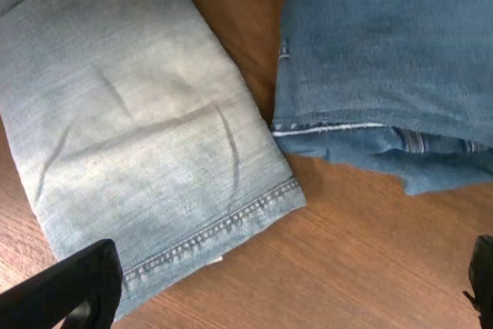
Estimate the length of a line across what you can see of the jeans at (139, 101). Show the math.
Real span ≈ 16.1 cm
Opposite edges: (20, 175), (224, 50)
Span in the image = √((224 − 20)² + (175 − 50)²) = 239 px
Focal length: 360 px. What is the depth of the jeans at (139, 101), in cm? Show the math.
Distance from the camera = focal length × real span / span in the image = 360 × 16.1 / 239 = 24.3 cm
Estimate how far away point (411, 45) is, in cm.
24.9
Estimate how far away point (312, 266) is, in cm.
27.9
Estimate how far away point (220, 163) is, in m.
0.253
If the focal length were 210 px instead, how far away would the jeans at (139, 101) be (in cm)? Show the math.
Distance from the camera = focal length × real span / span in the image = 210 × 16.1 / 239 = 14.1 cm
